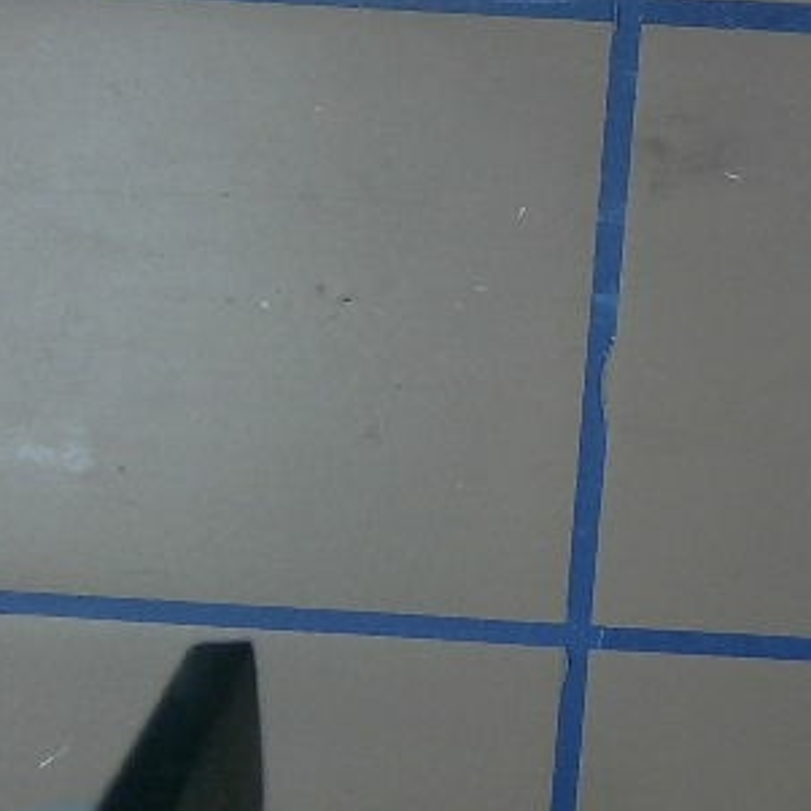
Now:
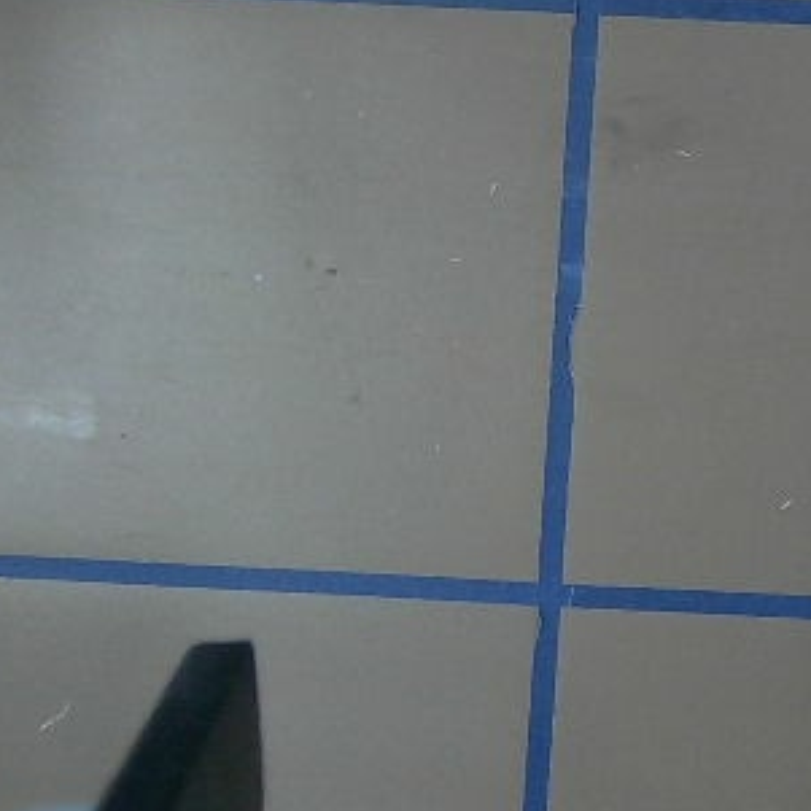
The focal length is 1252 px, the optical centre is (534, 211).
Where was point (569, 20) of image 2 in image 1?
[608, 29]
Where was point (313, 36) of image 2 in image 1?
[324, 44]
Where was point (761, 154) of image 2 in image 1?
out of view
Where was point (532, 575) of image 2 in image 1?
[559, 616]
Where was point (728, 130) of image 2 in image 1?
[782, 151]
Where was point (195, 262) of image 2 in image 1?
[196, 288]
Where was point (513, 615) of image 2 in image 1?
[538, 658]
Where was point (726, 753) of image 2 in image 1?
[760, 797]
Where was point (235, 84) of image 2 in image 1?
[238, 97]
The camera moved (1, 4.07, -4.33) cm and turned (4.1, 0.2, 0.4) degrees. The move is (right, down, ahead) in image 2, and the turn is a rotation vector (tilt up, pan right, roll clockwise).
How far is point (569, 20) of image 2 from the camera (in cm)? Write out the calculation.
Same point in image 1: (608, 29)
Lens distortion: small
Corrected for the turn = (608, 29) rotated by (-4.1, -0.2, -0.4) degrees = (602, 119)
Parallax in y = 119 - 20 = 99 px
Pixels from centre = 119 - 211 = -92 px
Depth = (focal length · move down - pixels from centre · move ahead) / parallax = (1252 · 4.07 - (-92) · (-4.33)) / 99 = (5095.64 - 398.36) / 99 = 4697.28 / 99 = 47.4 cm
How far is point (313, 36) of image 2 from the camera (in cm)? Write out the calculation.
Same point in image 1: (324, 44)
Lens distortion: small
Corrected for the turn = (324, 44) rotated by (-4.1, -0.2, -0.4) degrees = (320, 136)
Parallax in y = 136 - 36 = 100 px
Pixels from centre = 136 - 211 = -75 px
Depth = (focal length · move down - pixels from centre · move ahead) / parallax = (1252 · 4.07 - (-75) · (-4.33)) / 100 = (5095.64 - 324.75) / 100 = 4770.89 / 100 = 47.7 cm
